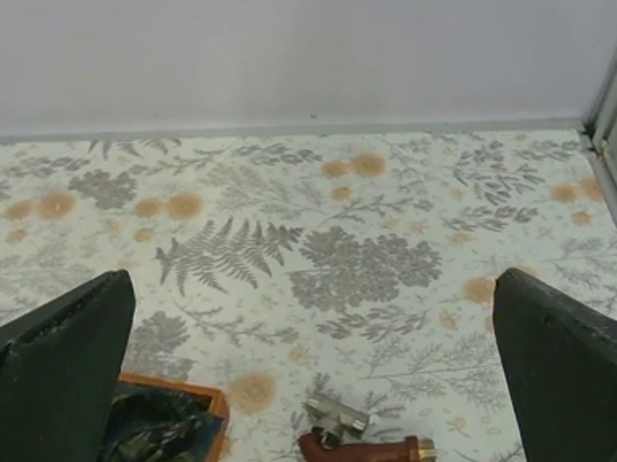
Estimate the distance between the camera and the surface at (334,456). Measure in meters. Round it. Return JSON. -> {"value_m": 0.50}
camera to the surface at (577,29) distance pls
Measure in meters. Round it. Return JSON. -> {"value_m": 0.69}
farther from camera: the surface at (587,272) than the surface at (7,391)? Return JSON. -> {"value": true}
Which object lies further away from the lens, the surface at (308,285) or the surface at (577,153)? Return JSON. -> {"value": "surface at (577,153)"}
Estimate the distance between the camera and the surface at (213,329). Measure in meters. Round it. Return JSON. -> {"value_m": 0.60}
